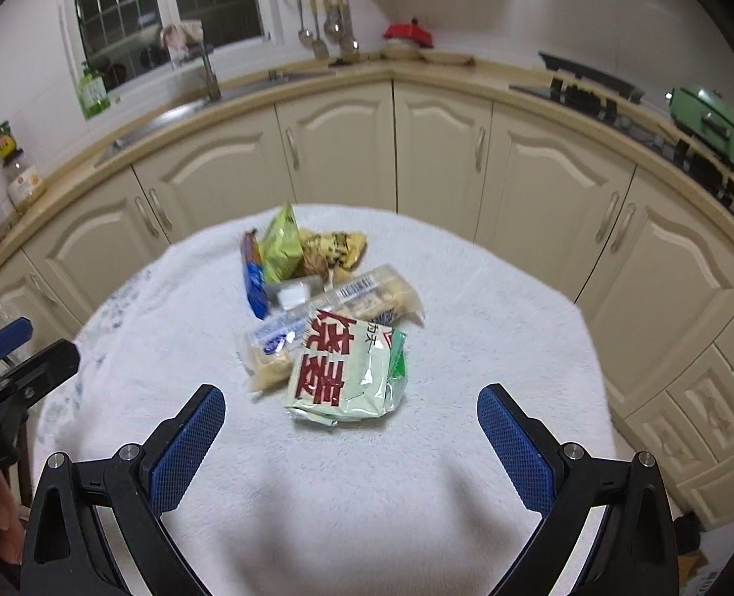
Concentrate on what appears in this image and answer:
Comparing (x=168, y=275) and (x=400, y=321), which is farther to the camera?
(x=168, y=275)

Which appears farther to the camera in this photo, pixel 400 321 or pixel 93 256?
pixel 93 256

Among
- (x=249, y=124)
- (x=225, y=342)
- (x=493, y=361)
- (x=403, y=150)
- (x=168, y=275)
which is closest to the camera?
(x=493, y=361)

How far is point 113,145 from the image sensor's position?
0.686 m

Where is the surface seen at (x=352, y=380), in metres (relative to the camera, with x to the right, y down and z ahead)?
(-0.008, 0.049, 0.179)

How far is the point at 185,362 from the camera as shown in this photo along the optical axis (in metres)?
0.221

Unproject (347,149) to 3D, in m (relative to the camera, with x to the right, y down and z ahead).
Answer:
(-0.057, -0.490, 0.924)

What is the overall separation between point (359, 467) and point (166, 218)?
81.8 cm

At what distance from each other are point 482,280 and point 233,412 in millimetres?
231

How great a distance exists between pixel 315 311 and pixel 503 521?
0.179m

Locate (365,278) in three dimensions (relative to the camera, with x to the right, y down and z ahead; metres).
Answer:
(-0.001, -0.014, 0.229)

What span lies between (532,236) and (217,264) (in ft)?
2.600

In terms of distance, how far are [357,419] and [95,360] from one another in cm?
28.4

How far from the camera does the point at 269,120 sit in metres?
0.711

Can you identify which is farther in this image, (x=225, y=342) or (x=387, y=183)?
(x=387, y=183)

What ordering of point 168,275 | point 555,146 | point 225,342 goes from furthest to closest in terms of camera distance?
point 555,146, point 168,275, point 225,342

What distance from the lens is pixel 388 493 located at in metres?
0.154

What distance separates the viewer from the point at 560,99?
1.811ft

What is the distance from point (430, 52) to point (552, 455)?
1467 millimetres

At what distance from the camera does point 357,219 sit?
1.081 ft

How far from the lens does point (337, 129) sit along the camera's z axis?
853 mm

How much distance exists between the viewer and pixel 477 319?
0.233 m

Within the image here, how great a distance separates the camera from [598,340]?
697mm
